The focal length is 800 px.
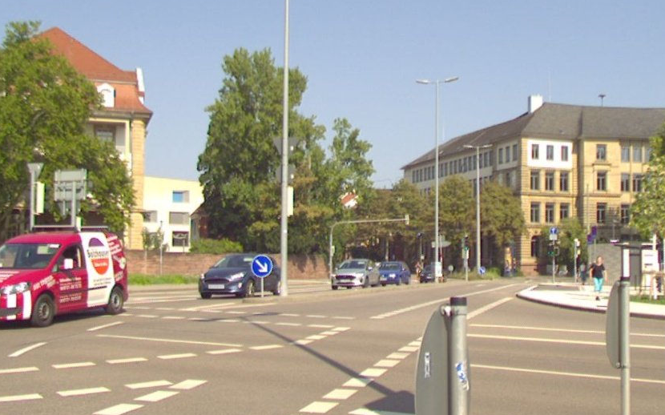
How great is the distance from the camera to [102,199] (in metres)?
62.4

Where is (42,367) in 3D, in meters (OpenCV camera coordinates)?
(-3.63, 1.95, 9.95)

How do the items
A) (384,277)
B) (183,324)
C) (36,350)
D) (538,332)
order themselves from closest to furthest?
(36,350) < (538,332) < (183,324) < (384,277)

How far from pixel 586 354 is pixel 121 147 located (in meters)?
69.7

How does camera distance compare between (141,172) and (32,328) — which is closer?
(32,328)

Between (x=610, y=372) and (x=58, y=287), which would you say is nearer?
(x=610, y=372)

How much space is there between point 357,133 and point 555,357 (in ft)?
221

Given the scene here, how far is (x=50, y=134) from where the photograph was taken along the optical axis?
58.9 m

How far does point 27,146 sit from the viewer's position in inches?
2335

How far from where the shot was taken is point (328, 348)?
38.6 ft

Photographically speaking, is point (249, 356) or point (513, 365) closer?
point (513, 365)

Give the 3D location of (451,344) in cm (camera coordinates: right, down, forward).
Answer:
(182, 205, 1217)

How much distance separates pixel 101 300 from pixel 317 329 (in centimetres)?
498

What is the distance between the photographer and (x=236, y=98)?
79.6 metres

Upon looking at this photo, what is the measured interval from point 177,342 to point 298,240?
60.7 meters

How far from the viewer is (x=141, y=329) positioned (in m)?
14.8

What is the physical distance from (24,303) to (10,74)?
49109 millimetres

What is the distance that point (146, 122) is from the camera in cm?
7695

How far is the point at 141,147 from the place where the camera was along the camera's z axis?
3024 inches

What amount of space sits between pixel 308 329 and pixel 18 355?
5.30 m

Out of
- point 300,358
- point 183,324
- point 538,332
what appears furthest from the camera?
point 183,324

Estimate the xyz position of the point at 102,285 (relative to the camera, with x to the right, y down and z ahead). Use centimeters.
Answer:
(-480, 159, 1659)

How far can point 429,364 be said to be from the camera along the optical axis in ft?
33.2
